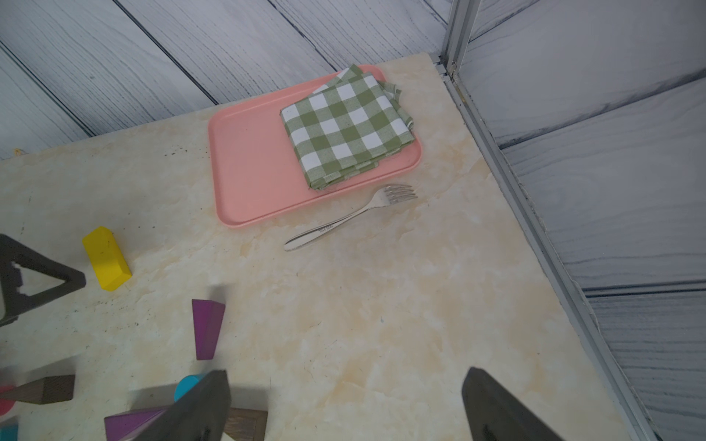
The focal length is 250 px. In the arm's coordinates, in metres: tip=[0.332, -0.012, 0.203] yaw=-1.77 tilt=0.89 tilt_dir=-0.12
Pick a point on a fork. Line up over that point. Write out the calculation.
Fork: pixel (395, 193)
Where the gripper would land: (366, 361)
Offset right in the image ≈ 0.045 m
Offset up in the image ≈ 0.193 m
Image right, in the arm's axes = (cos(yaw), sin(yaw)) = (cos(-1.77), sin(-1.77)) = (-0.198, -0.980)
Image up, in the arm's axes = (-sin(yaw), cos(yaw)) = (0.980, -0.198)
Move = offset right · image right + offset up · image up = 0.045 · (-0.198, -0.980) + 0.193 · (0.980, -0.198) = (0.180, -0.082) m
Target = tip + move = (0.332, -0.012) + (0.180, -0.082) = (0.512, -0.094) m
Distance to move = √(0.180² + (-0.082)²) = 0.198 m
Already lined up (within 0.02 m)? 0.198 ≥ 0.02, so no
